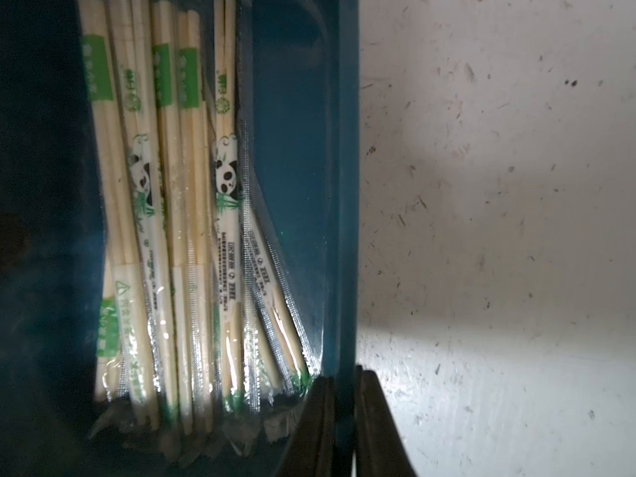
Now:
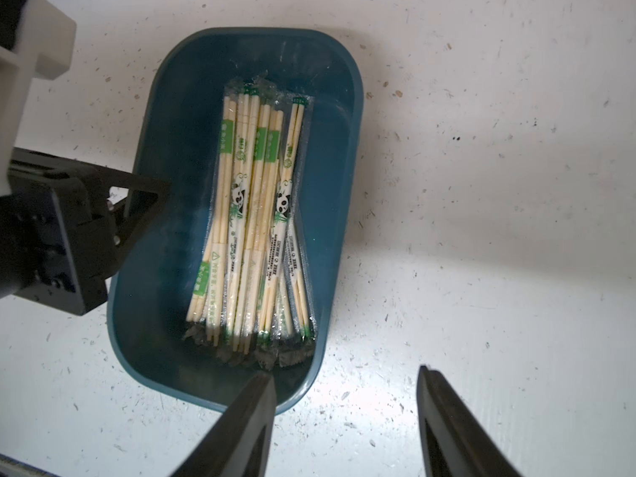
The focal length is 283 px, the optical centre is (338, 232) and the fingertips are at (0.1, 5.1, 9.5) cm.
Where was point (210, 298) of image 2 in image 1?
[128, 358]
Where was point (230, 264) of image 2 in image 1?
[151, 296]
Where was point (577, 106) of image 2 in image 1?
out of view
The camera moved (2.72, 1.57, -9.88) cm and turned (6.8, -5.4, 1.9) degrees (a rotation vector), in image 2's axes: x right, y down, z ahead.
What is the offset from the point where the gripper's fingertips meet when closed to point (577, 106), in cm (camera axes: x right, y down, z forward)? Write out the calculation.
Match in image 1: out of view, so can't triangulate
Depth by eye ≈ 21.9 cm
Right of the camera ≈ 18.4 cm
Down from the camera ≈ -9.1 cm
Offset = (right, down, depth) - fingertips = (18.4, -9.1, 21.9) - (0.1, 5.1, 9.5) = (18.3, -14.2, 12.4) cm
Would the fingertips close on that exact spot? no
